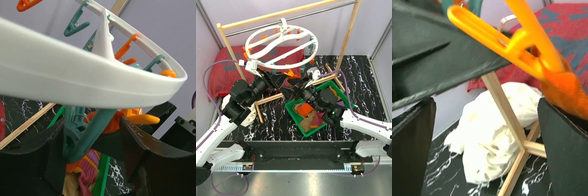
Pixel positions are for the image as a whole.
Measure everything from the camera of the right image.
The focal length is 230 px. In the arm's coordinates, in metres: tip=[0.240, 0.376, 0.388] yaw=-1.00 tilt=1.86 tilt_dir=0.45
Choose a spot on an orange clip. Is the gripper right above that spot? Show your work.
Orange clip: at (514, 42)
Where the gripper would land: (484, 103)
Gap right in the image: about 0.033 m
Gap up in the image: about -0.017 m (measured in the arm's xy plane; from this camera angle, the point appears above the landing spot)
Image right, in the arm's axes = (cos(yaw), sin(yaw)) = (cos(-1.00), sin(-1.00)) = (0.540, -0.841)
Image up, in the arm's axes = (-sin(yaw), cos(yaw)) = (0.841, 0.540)
Move = gap right * image right + gap up * image up = 0.033 * (0.540, -0.841) + (-0.017) * (0.841, 0.540) = (0.004, -0.037) m
Target = tip + move = (0.240, 0.376) + (0.004, -0.037) = (0.244, 0.339) m
Distance to move = sqrt(0.004^2 + (-0.037)^2) = 0.037 m
Lined up (within 0.02 m)? 0.037 >= 0.02, so no
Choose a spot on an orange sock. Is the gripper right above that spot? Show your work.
Orange sock: at (584, 102)
Where the gripper would land: (484, 103)
Gap right in the image: about 0.054 m
Gap up in the image: about -0.032 m
Image right, in the arm's axes = (cos(yaw), sin(yaw)) = (cos(-1.00), sin(-1.00)) = (0.540, -0.841)
Image up, in the arm's axes = (-sin(yaw), cos(yaw)) = (0.841, 0.540)
Move = gap right * image right + gap up * image up = 0.054 * (0.540, -0.841) + (-0.032) * (0.841, 0.540) = (0.002, -0.063) m
Target = tip + move = (0.240, 0.376) + (0.002, -0.063) = (0.242, 0.313) m
Distance to move = sqrt(0.002^2 + (-0.063)^2) = 0.063 m
Lined up (within 0.02 m)? 0.063 >= 0.02, so no
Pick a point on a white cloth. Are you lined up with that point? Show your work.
White cloth: at (485, 136)
Where the gripper would land: (484, 103)
Gap right in the image: about -0.124 m
Gap up in the image: about 0.259 m (measured in the arm's xy plane; from this camera angle, the point appears below the landing spot)
Image right, in the arm's axes = (cos(yaw), sin(yaw)) = (cos(-1.00), sin(-1.00)) = (0.540, -0.841)
Image up, in the arm's axes = (-sin(yaw), cos(yaw)) = (0.841, 0.540)
Move = gap right * image right + gap up * image up = -0.124 * (0.540, -0.841) + 0.259 * (0.841, 0.540) = (0.151, 0.244) m
Target = tip + move = (0.240, 0.376) + (0.151, 0.244) = (0.391, 0.620) m
Distance to move = sqrt(0.151^2 + 0.244^2) = 0.287 m
Lined up (within 0.02 m)? 0.287 >= 0.02, so no
